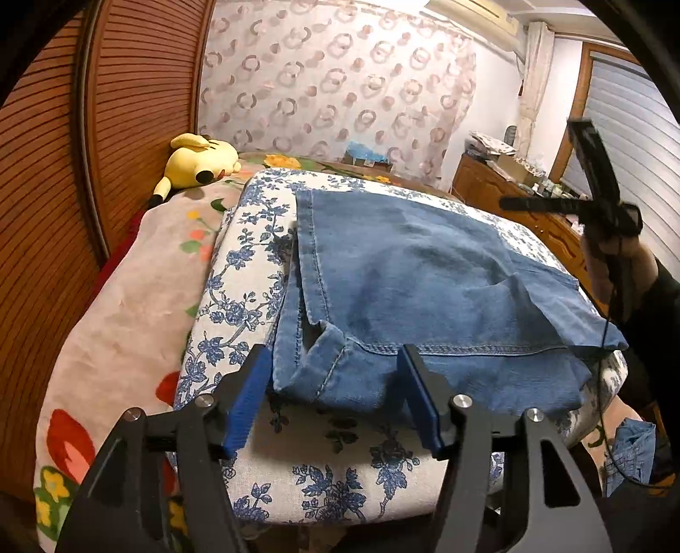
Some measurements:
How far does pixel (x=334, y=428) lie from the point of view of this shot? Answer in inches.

about 5.2 inches

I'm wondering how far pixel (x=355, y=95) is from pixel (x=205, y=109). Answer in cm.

about 110.9 centimetres

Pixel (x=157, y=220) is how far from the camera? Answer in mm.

about 580 millimetres

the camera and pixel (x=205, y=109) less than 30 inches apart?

no

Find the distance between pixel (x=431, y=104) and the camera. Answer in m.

about 1.561 metres

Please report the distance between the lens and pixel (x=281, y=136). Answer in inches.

about 66.3 inches

